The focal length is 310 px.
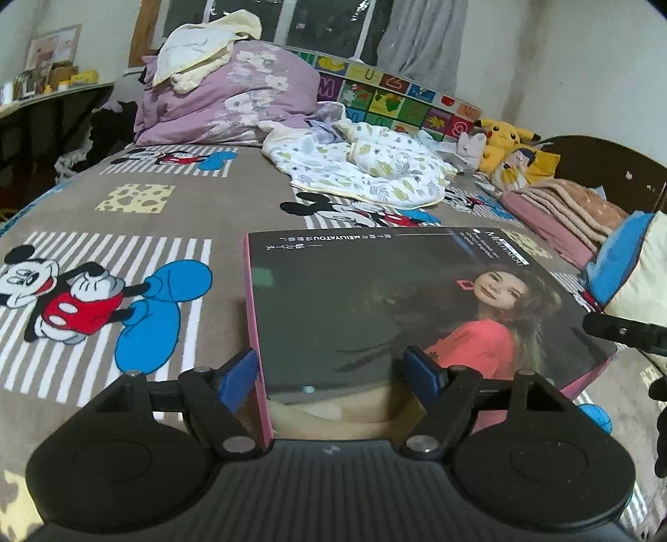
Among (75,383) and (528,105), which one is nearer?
(75,383)

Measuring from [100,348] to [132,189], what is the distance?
1.409 ft

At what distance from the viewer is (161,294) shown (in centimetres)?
31.9

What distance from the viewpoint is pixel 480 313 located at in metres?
0.190

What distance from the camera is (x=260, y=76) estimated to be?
0.910 meters

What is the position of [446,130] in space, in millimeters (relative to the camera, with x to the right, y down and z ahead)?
(696, -889, 1638)

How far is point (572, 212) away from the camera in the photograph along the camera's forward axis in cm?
86.8

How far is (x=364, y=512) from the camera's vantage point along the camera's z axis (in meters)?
0.041

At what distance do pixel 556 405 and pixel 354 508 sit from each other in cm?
6.4

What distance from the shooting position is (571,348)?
0.591 feet

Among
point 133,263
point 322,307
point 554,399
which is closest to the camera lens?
point 554,399

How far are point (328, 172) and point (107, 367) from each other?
2.298ft

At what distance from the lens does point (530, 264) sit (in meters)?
0.258

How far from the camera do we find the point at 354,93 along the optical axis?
142.0cm

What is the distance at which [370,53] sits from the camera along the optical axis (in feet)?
4.224

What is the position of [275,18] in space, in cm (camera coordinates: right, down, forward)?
(-27.8, -131.2, 115.2)

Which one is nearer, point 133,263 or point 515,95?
point 133,263

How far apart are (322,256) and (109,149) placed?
4.492 feet

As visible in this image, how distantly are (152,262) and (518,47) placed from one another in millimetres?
2319

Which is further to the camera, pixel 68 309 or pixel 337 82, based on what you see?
pixel 337 82

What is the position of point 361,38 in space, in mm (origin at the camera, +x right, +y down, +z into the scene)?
(154, -1212, 1233)

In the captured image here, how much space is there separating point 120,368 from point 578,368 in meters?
0.374

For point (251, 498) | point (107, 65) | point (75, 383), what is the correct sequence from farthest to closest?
point (107, 65) > point (75, 383) > point (251, 498)
